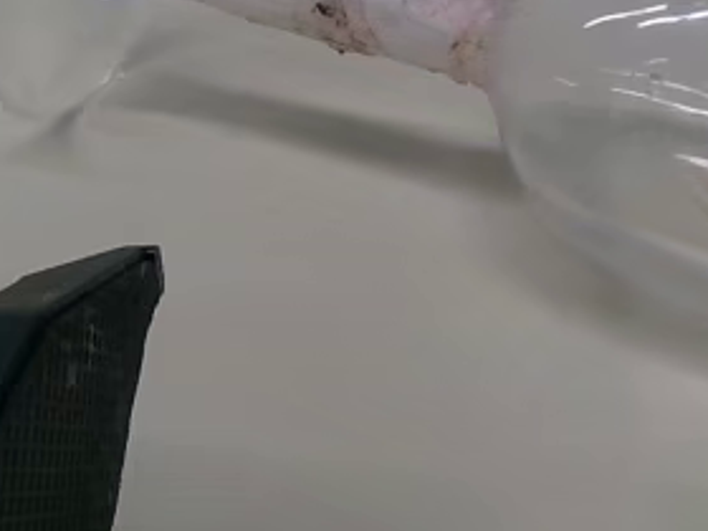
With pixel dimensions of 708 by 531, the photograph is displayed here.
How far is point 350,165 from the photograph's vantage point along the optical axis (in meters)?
0.215

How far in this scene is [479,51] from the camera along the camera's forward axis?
0.619 feet

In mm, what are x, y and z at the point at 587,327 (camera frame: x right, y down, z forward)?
(44, 12, 186)

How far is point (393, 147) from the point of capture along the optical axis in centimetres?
22.1

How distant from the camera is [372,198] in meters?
0.208

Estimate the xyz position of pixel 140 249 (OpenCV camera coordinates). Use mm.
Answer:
(-21, -2, 99)

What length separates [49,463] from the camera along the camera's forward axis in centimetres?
7.6

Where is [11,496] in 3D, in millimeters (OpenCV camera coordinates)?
(-23, 16, 70)

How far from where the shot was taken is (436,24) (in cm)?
19.0

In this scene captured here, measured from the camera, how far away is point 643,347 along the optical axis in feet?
0.601

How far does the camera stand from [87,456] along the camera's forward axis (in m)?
0.084

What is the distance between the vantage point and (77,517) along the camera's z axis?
83 millimetres
